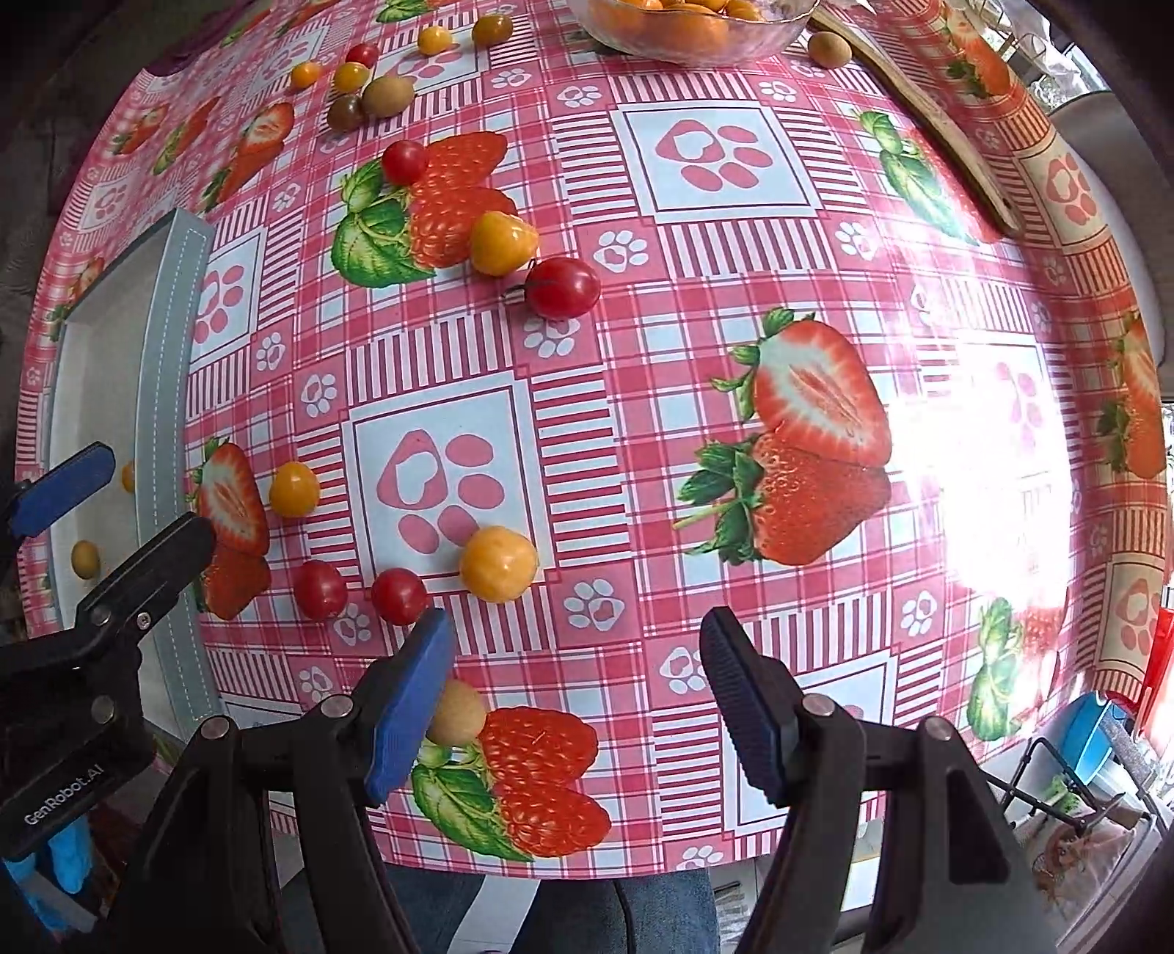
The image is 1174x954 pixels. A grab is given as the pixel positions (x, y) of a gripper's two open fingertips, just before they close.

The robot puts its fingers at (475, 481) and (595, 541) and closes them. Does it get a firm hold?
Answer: No

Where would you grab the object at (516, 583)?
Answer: [[467, 500], [540, 619]]

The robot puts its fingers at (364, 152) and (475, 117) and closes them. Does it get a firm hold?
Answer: No

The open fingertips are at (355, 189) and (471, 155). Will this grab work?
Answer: Yes

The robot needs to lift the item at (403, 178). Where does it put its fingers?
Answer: [[370, 198], [452, 143]]

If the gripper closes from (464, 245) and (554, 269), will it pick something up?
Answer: No

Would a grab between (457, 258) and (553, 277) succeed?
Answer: No

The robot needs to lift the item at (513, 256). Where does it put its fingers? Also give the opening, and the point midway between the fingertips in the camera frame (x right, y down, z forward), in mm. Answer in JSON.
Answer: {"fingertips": [[456, 285], [560, 225]], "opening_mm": 44, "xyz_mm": [-25, -89, 145]}

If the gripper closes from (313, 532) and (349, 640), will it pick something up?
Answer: Yes

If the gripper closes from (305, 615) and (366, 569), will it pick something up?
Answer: Yes

